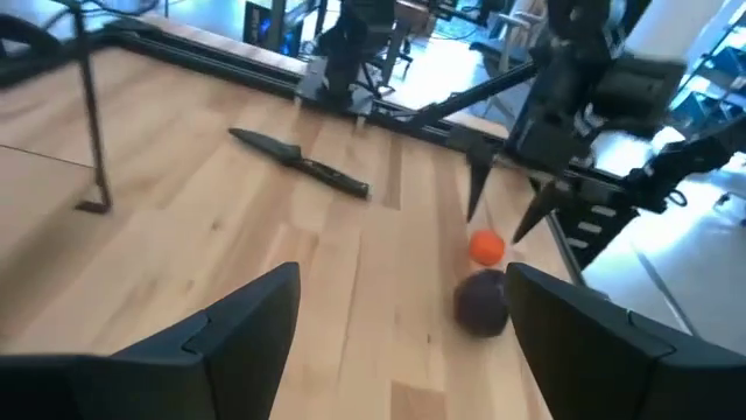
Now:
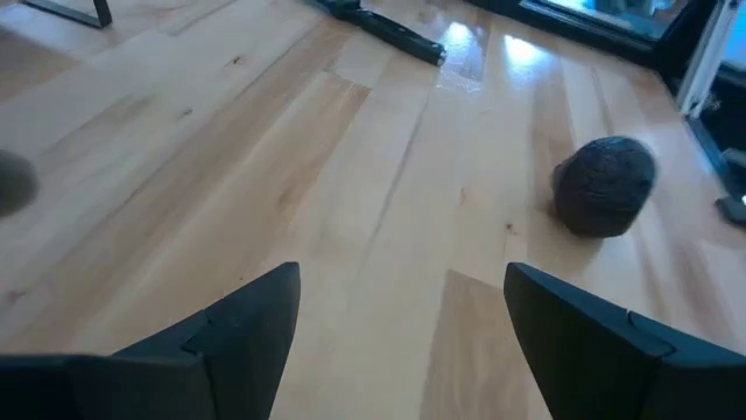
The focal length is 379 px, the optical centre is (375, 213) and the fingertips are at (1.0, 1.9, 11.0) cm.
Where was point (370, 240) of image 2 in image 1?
[338, 371]
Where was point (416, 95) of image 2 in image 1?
[353, 233]
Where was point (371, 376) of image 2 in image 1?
out of view
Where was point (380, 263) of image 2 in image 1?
[347, 386]
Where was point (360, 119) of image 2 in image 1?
[317, 265]
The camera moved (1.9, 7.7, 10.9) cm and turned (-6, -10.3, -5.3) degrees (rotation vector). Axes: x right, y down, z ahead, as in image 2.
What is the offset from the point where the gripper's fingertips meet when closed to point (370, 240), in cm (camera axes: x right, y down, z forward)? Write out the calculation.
In image 1: (338, 371)
Lens distortion: small
Without the rotation = (338, 371) rotated by (6, 10.3, 5.3) degrees = (394, 325)
Disparity in y = 325 - 240 = 85 px
Pixels from centre = 325 - 213 = 112 px
Depth = (focal length * move down - pixels from centre * move ahead) / disparity = (379 * 7.7 - 112 * 10.9) / 85 = (2918.3 - 1220.8) / 85 = 1697.5 / 85 = 20.0 cm
Right of the camera = (x - centre x) * depth / focal length = (370 - 375) * 20.0 / 379 = -0.3 cm
Down from the camera = (y - centre y) * depth / focal length = (240 - 213) * 20.0 / 379 = 1.4 cm
From the fingertips = (right, down, depth) - fingertips = (-0.3, 1.4, 20.0) - (1.0, 1.9, 11.0) = (-1.3, -0.5, 9.0) cm
Between the fingers? no
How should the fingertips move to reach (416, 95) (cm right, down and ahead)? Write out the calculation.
In image 1: (353, 233)
Lens distortion: small
Without the rotation = (353, 233) rotated by (6, 10.3, 5.3) degrees = (421, 194)
Disparity in y = 194 - 95 = 99 px
Pixels from centre = 194 - 213 = -19 px
Depth = (focal length * move down - pixels from centre * move ahead) / disparity = (379 * 7.7 - (-19) * 10.9) / 99 = (2918.3 - (-207.1)) / 99 = 3125.4 / 99 = 31.6 cm
Right of the camera = (x - centre x) * depth / focal length = (416 - 375) * 31.6 / 379 = 3.4 cm
Down from the camera = (y - centre y) * depth / focal length = (95 - 213) * 31.6 / 379 = -9.8 cm
From the fingertips = (right, down, depth) - fingertips = (3.4, -9.8, 31.6) - (1.0, 1.9, 11.0) = (2.4, -11.7, 20.6) cm
Between the fingers? no
